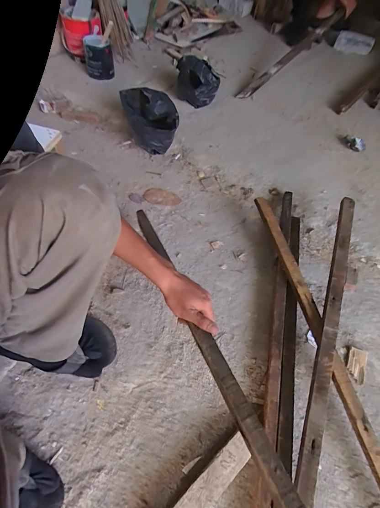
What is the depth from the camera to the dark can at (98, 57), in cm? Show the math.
Edges: (96, 35), (101, 80)
Real size across the view: about 18.2 cm
Apparent size = sqrt((101 - 96)^2 + (80 - 35)^2) = 45 px
Focal length: about 280 px
Distance = focal length * real size / apparent size = 280 * 18.2 / 45 = 113.2 cm
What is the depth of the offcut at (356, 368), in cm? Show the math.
Edges: (361, 349), (356, 384)
Real size across the view: about 8.2 cm
Apparent size = sqrt((361 - 356)^2 + (384 - 349)^2) = 35 px
Distance = focal length * real size / apparent size = 280 * 8.2 / 35 = 65.6 cm
